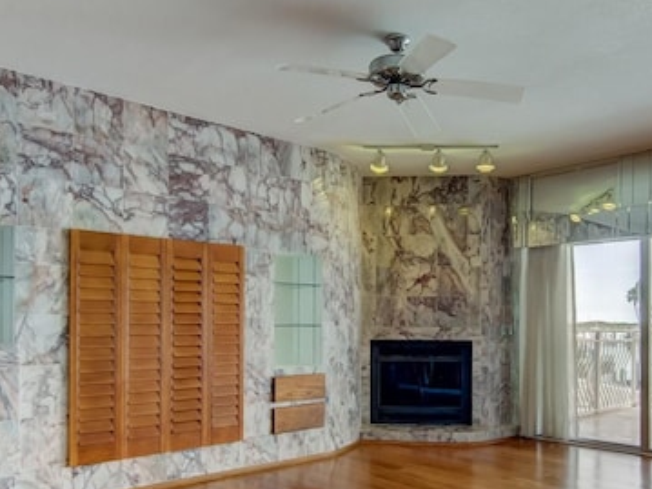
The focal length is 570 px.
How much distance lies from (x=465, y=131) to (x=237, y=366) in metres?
2.74

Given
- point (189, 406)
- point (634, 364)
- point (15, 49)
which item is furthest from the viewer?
point (634, 364)

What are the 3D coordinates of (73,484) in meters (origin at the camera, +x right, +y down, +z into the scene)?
(-1.72, 1.65, 3.92)

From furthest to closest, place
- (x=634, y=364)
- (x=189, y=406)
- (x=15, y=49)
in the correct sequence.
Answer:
1. (x=634, y=364)
2. (x=189, y=406)
3. (x=15, y=49)

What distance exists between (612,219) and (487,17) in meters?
3.32

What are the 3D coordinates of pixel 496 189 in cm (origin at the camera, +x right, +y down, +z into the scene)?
(191, -59, 632)

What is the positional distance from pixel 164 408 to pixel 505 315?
3744mm

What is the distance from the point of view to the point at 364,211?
6331mm

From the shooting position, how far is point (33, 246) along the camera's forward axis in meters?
3.99

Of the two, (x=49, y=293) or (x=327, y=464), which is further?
(x=327, y=464)

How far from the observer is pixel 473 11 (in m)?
2.98

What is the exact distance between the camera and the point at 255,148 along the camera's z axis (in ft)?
16.9

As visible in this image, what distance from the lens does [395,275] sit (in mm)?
6185

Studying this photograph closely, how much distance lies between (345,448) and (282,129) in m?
3.07

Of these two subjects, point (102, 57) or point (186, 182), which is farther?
point (186, 182)

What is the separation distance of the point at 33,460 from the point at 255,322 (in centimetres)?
192

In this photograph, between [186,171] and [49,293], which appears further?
[186,171]

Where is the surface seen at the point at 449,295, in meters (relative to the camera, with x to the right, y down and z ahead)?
(1.34, 0.56, 6.07)

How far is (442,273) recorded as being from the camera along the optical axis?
241 inches

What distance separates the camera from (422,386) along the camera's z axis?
19.8 feet

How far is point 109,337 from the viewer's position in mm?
4175

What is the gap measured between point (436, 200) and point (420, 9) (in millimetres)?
3413

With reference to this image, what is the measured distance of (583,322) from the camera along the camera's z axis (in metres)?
5.90
